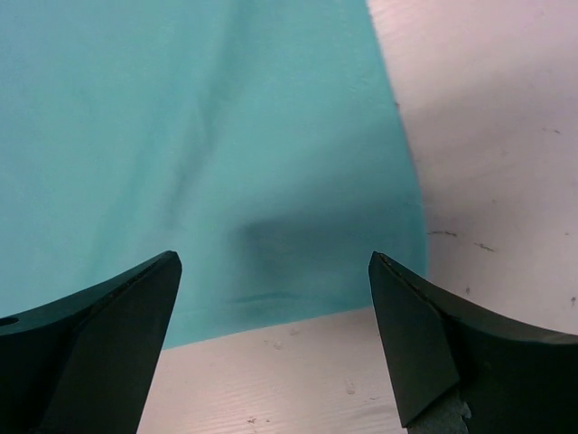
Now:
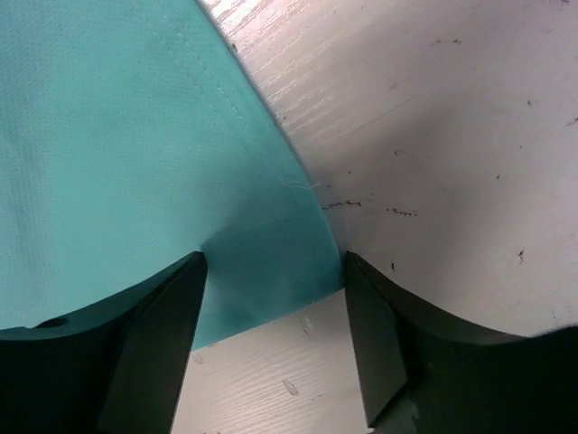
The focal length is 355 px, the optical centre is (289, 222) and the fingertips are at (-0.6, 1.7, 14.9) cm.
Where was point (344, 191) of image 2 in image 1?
[446, 222]
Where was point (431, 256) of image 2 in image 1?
[500, 287]
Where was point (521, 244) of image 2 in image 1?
[575, 291]
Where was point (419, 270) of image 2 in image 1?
[488, 298]
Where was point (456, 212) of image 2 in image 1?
[528, 256]
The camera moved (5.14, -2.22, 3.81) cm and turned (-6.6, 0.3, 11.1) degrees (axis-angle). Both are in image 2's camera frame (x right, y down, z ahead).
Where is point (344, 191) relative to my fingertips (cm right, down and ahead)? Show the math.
In image 1: (446, 222)
Lens distortion: small
With the camera's turn undone = (446, 222) rotated by (6.6, -0.3, -11.1) degrees = (439, 151)
Shift in x = 439 - 344 = 95 px
Pixels from centre = 439 - 289 = 150 px
Depth = (focal length × move right - pixels from centre × move ahead) / shift = (355 × 5.14 - 150 × 3.81) / 95 = (1824.7 - 571.5) / 95 = 1253.2 / 95 = 13.2 cm
Right of the camera = (x - centre x) × depth / focal length = (344 - 289) × 13.2 / 355 = 2.0 cm
Down from the camera = (y - centre y) × depth / focal length = (191 - 222) × 13.2 / 355 = -1.2 cm
Offset = (right, down, depth) - fingertips = (2.0, -1.2, 13.2) - (-0.6, 1.7, 14.9) = (2.6, -2.9, -1.7) cm
Between the fingers? no
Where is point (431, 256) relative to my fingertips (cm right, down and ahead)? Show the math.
In image 1: (500, 287)
Lens distortion: small
With the camera's turn undone = (500, 287) rotated by (6.6, -0.3, -11.1) degrees = (500, 205)
Shift in x = 500 - 431 = 69 px
Pixels from centre = 500 - 289 = 211 px
Depth = (focal length × move right - pixels from centre × move ahead) / shift = (355 × 5.14 - 211 × 3.81) / 69 = (1824.7 - 803.91) / 69 = 1020.79 / 69 = 14.8 cm
Right of the camera = (x - centre x) × depth / focal length = (431 - 289) × 14.8 / 355 = 5.9 cm
Down from the camera = (y - centre y) × depth / focal length = (256 - 222) × 14.8 / 355 = 1.4 cm
Offset = (right, down, depth) - fingertips = (5.9, 1.4, 14.8) - (-0.6, 1.7, 14.9) = (6.5, -0.3, -0.1) cm
Between the fingers? no
